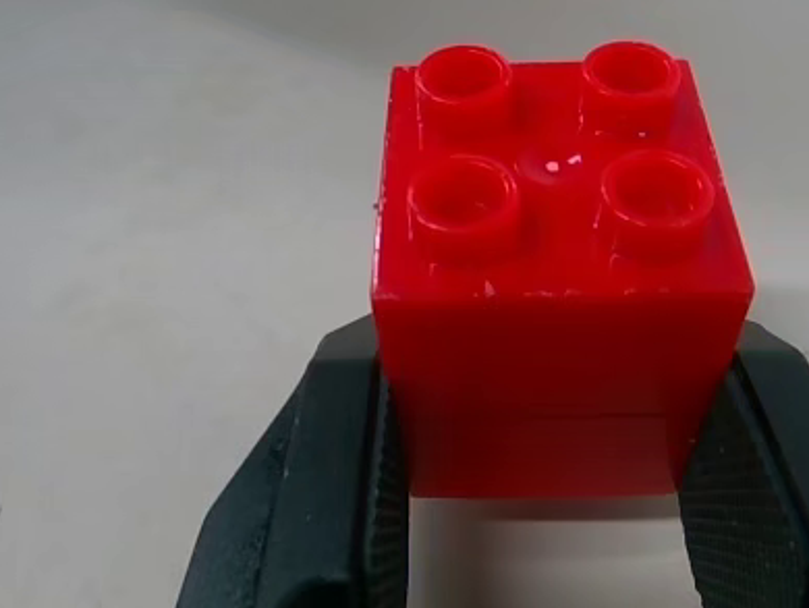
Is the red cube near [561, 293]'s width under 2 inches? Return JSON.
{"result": true}
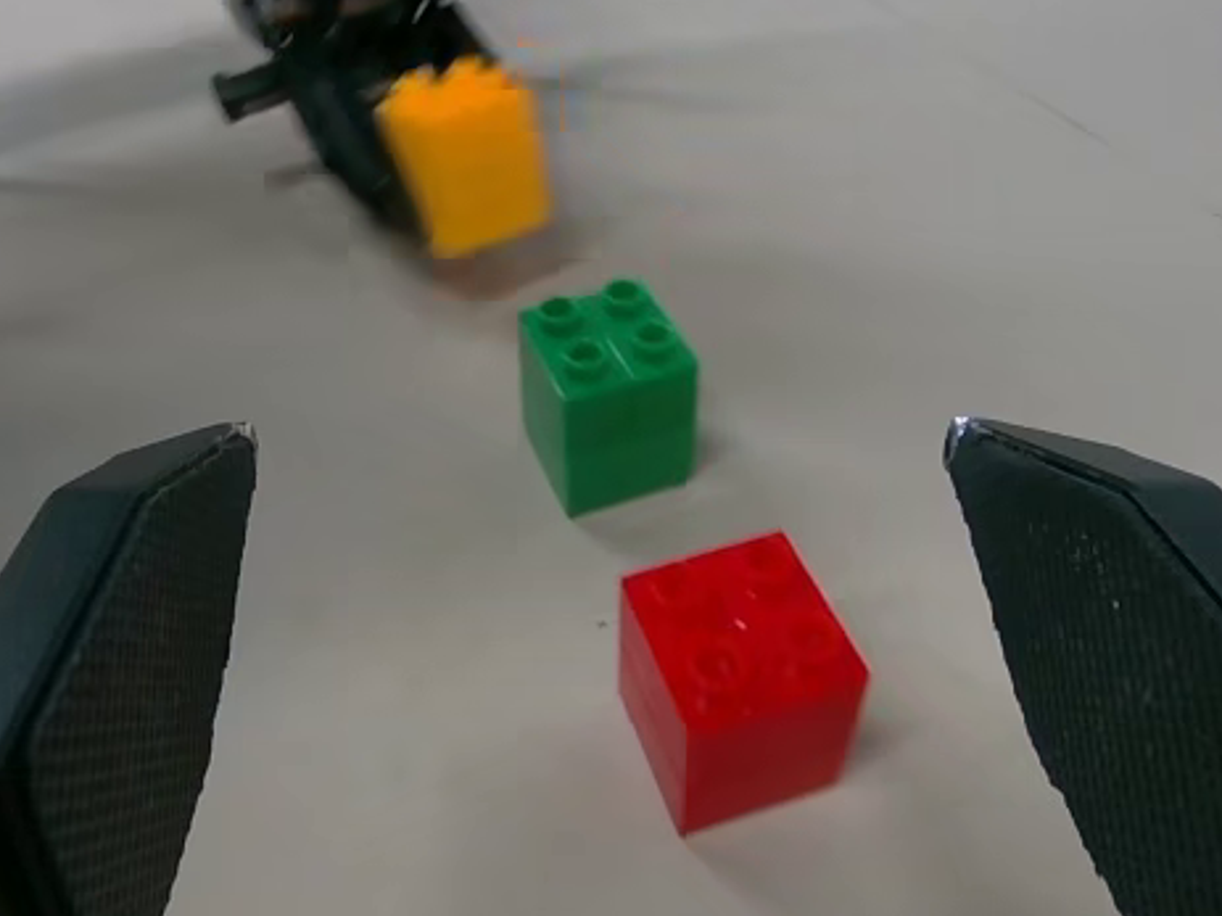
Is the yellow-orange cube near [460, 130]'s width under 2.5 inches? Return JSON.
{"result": true}
